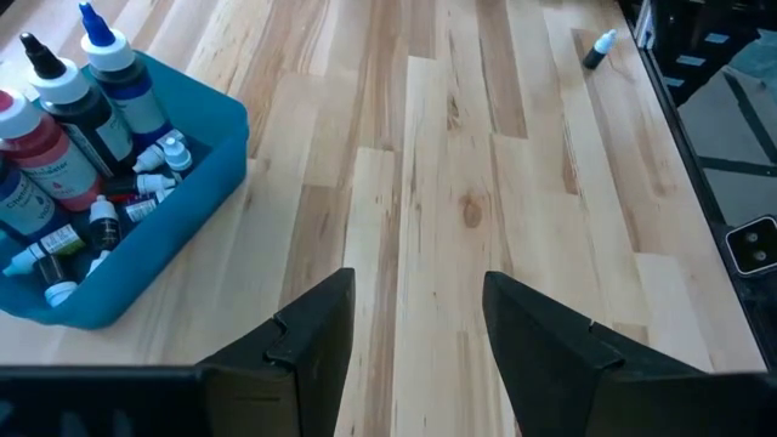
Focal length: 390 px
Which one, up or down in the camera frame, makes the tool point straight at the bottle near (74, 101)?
up
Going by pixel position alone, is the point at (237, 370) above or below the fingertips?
below
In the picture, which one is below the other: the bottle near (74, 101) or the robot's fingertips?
the robot's fingertips
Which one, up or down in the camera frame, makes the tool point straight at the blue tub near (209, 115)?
up
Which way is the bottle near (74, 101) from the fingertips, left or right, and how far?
218mm left
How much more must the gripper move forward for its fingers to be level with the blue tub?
around 230mm
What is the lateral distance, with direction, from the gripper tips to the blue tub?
158mm left
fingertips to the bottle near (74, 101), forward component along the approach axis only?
around 168mm
